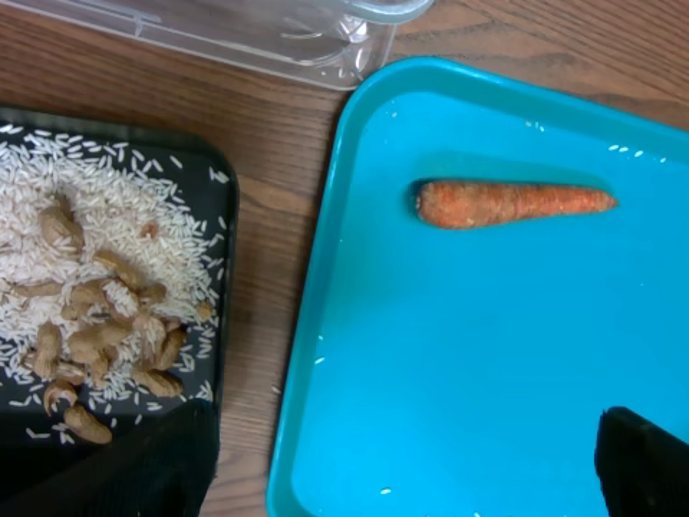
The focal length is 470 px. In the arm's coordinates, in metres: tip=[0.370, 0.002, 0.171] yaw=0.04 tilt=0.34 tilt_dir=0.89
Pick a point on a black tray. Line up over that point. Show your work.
Black tray: at (10, 461)
Going straight down, the gripper lands at: (337, 256)
Gap right in the picture ≈ -0.177 m
Gap up in the picture ≈ -0.108 m
Picture right, in the arm's axes = (cos(yaw), sin(yaw)) = (cos(0.04), sin(0.04)) = (0.999, 0.040)
Picture up, in the arm's axes = (-sin(yaw), cos(yaw)) = (-0.040, 0.999)
Move = gap right · picture right + gap up · picture up = -0.177 · (0.999, 0.040) + (-0.108) · (-0.040, 0.999) = (-0.173, -0.115) m
New position = tip + move = (0.370, 0.002) + (-0.173, -0.115) = (0.197, -0.113) m
Distance to move = √((-0.173)² + (-0.115)²) = 0.208 m
Lined up already (within 0.02 m)? 0.208 ≥ 0.02, so no
